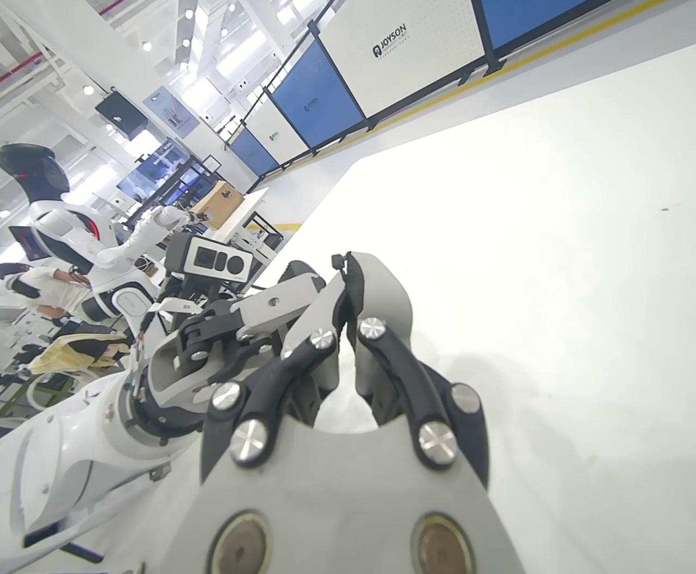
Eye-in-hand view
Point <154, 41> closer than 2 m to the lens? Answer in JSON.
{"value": false}

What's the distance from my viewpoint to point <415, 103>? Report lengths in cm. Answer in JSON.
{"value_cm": 255}

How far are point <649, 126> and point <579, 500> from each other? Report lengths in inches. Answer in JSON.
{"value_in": 12}

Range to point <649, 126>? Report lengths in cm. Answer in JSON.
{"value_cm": 22}

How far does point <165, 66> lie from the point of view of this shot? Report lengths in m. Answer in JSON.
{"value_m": 3.84}

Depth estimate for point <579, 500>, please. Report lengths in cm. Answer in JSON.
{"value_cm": 12}

